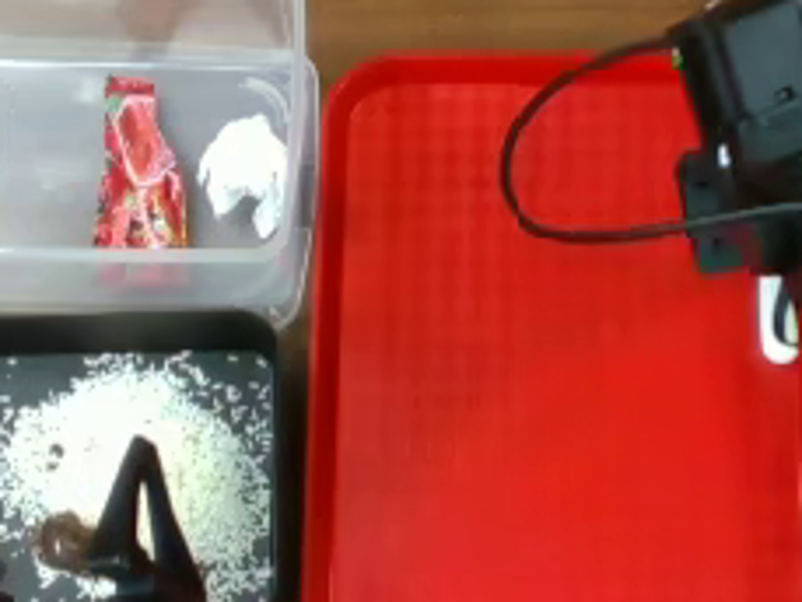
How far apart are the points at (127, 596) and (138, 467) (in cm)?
6.2
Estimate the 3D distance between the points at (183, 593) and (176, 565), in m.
0.021
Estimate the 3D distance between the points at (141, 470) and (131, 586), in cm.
5.8
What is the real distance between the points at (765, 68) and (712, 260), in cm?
15.8
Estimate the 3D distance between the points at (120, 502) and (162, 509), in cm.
3.2
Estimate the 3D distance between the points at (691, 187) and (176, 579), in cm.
33.7
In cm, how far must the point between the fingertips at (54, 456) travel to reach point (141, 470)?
5.7
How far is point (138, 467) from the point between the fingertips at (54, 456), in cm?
5.7
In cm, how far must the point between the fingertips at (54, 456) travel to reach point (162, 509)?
6.5
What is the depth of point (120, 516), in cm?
69.6
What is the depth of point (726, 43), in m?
0.706
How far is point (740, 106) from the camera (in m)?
0.719
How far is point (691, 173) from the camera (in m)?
0.844
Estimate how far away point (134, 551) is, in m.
0.683
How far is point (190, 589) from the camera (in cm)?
71.9
